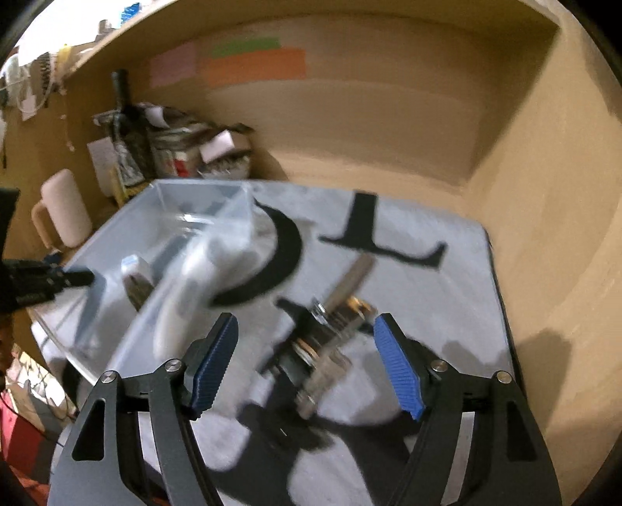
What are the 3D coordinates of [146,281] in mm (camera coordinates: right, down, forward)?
(-173, 25, 220)

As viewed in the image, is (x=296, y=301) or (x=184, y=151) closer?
(x=296, y=301)

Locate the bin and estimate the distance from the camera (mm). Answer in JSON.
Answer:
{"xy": [163, 234], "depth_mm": 321}

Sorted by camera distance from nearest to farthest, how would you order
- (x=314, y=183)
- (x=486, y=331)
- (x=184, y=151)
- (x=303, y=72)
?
(x=486, y=331), (x=303, y=72), (x=184, y=151), (x=314, y=183)

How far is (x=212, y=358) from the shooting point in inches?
3.02

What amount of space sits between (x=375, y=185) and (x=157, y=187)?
1.248 feet

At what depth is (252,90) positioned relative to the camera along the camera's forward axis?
1.209 feet

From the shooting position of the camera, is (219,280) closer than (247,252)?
Yes

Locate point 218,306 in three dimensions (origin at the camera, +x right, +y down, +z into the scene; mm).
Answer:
(-89, 49, 231)

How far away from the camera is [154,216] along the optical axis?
304 millimetres

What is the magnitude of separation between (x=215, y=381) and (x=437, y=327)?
0.21 metres

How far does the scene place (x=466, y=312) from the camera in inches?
8.45

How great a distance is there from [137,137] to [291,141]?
0.29 metres

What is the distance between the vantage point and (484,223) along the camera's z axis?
28.6cm

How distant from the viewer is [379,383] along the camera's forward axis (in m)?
0.17

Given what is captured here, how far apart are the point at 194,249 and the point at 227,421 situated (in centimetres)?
17.0

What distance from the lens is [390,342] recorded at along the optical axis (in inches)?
3.61

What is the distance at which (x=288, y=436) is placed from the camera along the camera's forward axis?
5.57 inches
